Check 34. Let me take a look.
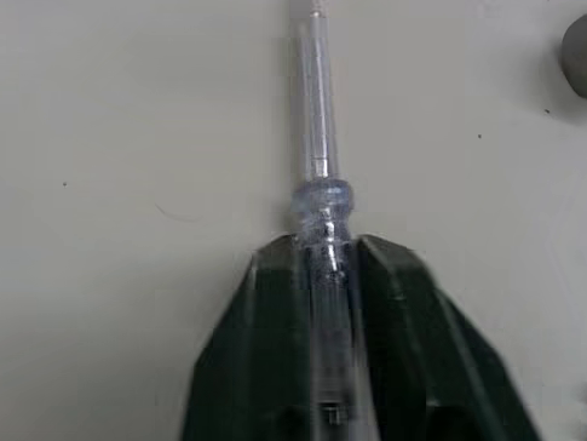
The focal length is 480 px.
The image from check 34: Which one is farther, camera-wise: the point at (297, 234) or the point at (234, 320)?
The point at (297, 234), it's more distant.
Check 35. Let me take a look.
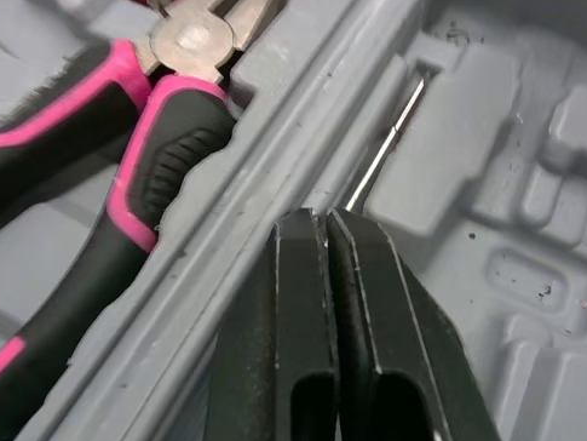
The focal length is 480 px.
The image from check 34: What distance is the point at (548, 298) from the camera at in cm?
The depth is 9.2 centimetres.
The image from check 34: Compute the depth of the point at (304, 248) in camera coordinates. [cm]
Estimated at 9.4 centimetres.
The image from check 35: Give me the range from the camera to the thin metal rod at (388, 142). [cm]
Roughly 11.9 centimetres.
